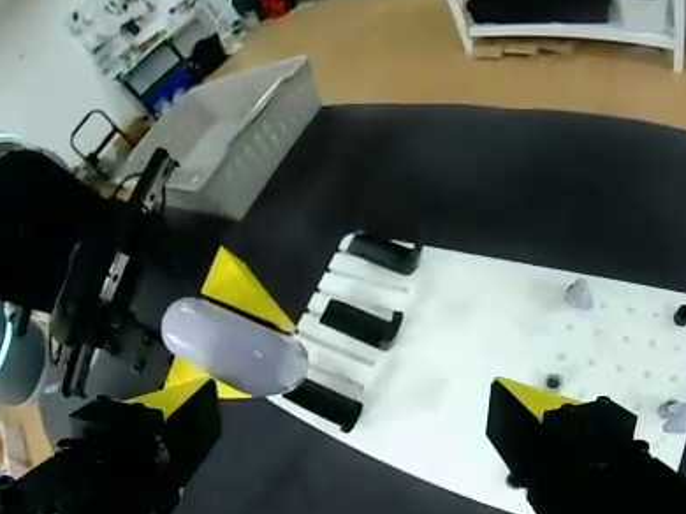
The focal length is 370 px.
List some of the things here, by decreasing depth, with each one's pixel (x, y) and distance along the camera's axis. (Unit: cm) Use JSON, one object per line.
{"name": "white metal shelf", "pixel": [602, 32], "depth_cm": 126.2}
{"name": "white plastic basket", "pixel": [229, 136], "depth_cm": 59.6}
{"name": "clear plastic knob", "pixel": [579, 294], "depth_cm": 18.7}

